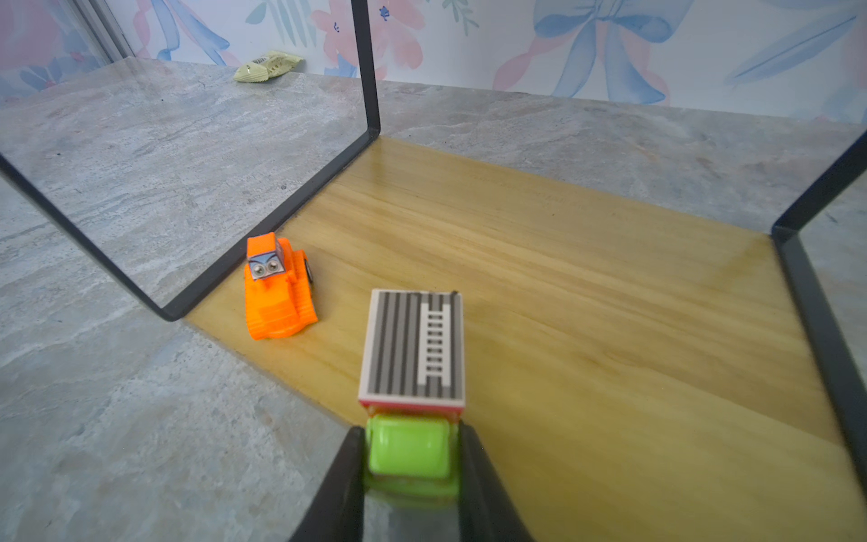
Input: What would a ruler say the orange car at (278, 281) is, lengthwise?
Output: 1.8 inches.
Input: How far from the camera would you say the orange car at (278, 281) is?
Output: 5.4 inches.
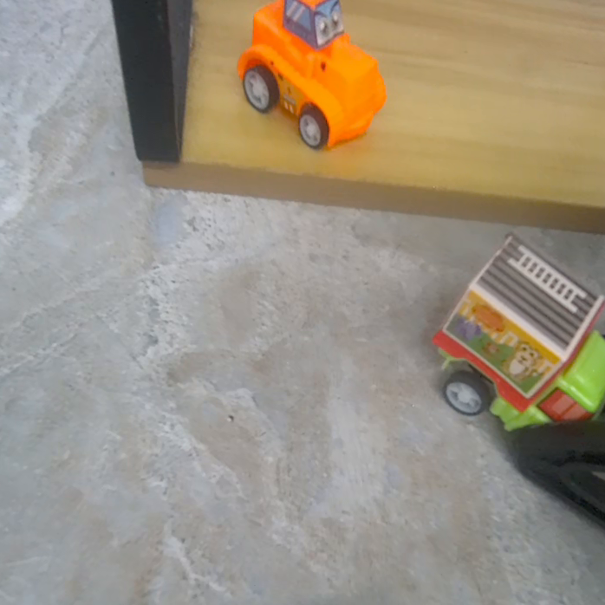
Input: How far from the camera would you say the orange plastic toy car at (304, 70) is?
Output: 7.1 inches.
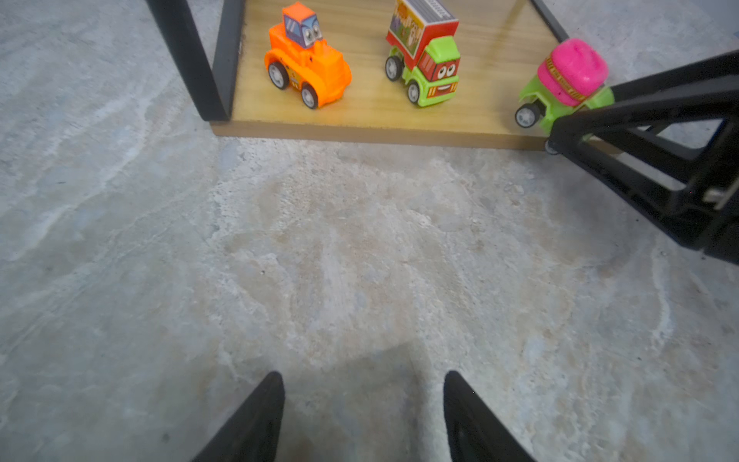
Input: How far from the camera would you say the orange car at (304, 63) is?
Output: 5.4 inches.
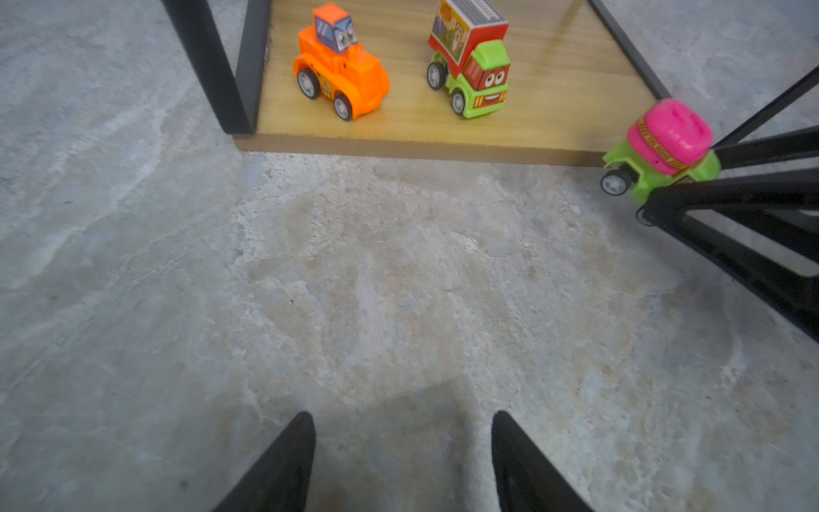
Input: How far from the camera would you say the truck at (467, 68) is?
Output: 6.0 inches.
